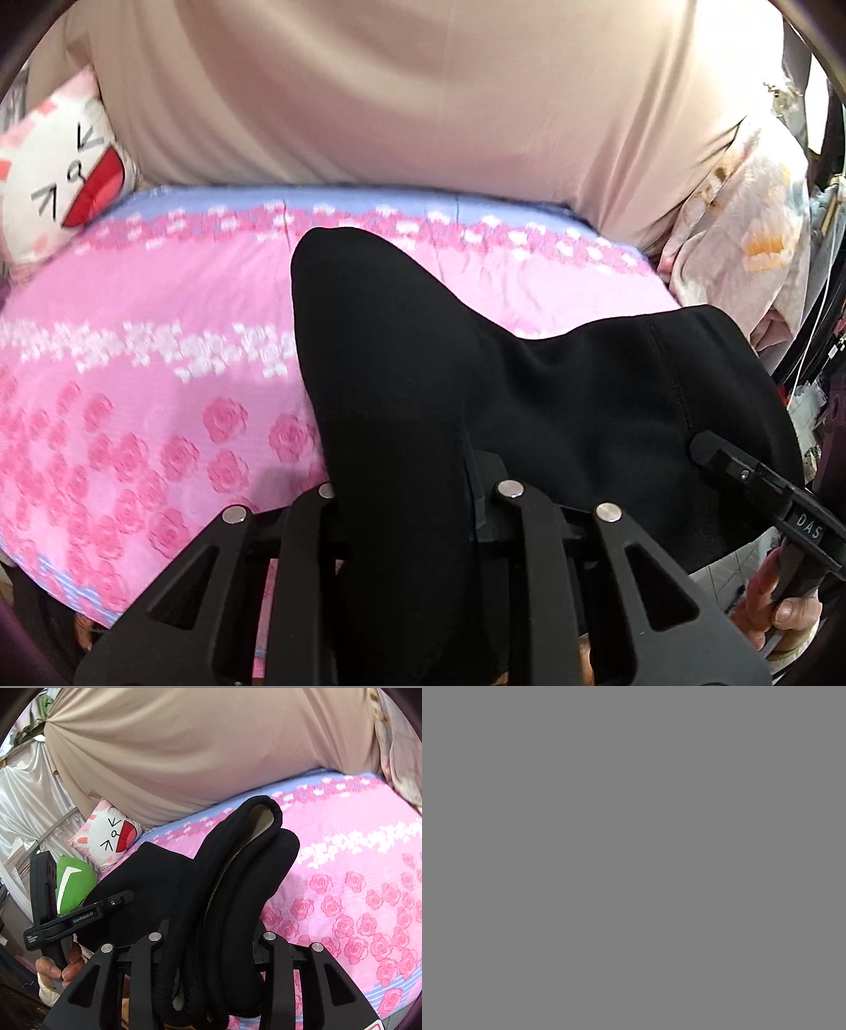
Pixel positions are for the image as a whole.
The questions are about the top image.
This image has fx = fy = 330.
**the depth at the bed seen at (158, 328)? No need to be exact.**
25 centimetres

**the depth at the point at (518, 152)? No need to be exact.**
46 centimetres

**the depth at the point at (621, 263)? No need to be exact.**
57 centimetres

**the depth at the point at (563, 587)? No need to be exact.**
4 centimetres

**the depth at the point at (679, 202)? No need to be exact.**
52 centimetres

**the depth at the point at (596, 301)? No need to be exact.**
44 centimetres

